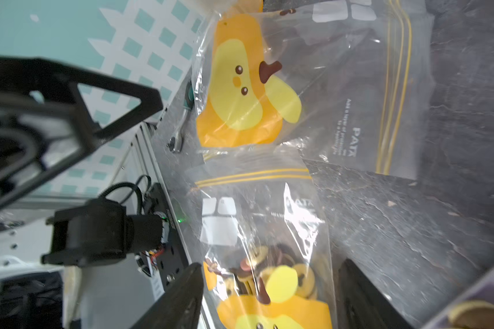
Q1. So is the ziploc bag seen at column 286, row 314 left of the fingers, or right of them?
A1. right

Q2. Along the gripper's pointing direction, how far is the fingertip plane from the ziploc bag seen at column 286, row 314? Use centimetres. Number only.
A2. 3.5

